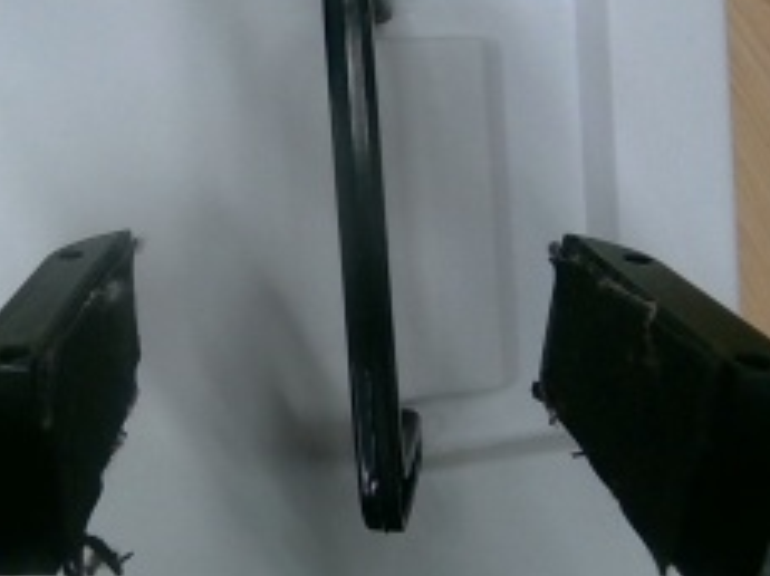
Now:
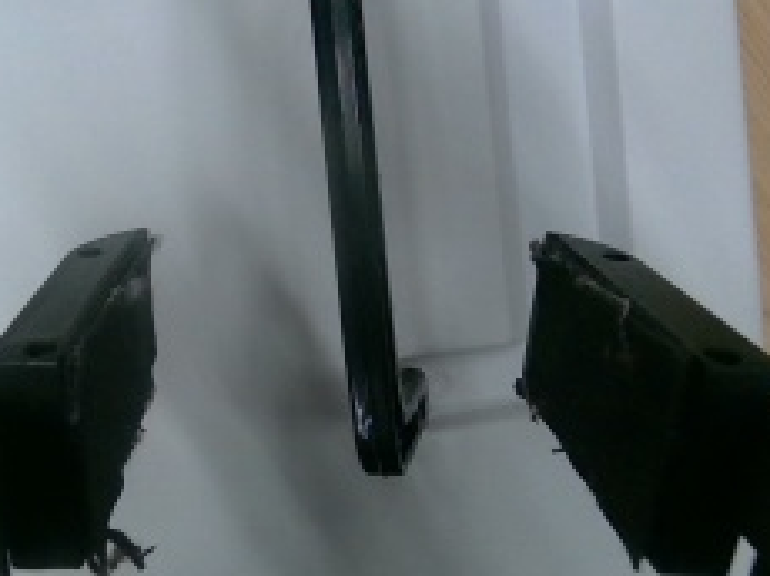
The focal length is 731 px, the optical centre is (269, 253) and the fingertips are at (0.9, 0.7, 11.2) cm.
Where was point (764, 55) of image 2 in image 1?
[752, 99]
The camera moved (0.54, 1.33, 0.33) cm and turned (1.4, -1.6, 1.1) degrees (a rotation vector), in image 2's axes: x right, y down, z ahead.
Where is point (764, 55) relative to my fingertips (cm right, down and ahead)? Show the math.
In image 1: (752, 99)
Lens distortion: small
Without the rotation = (752, 99) rotated by (-1.4, 1.6, -1.1) degrees = (776, 105)
Shift in y = 105 - 55 = 50 px
Pixels from centre = 105 - 253 = -148 px
Depth = (focal length × move down - pixels from centre × move ahead) / shift = (731 × 1.33 - (-148) × 0.33) / 50 = (972.23 - (-48.84)) / 50 = 1021.07 / 50 = 20.4 cm
Right of the camera ≈ 14.0 cm
Down from the camera ≈ -5.6 cm
From the fingertips = (right, down, depth) - fingertips = (14.0, -5.6, 20.4) - (0.9, 0.7, 11.2) = (13.1, -6.3, 9.2) cm
Between the fingers? no
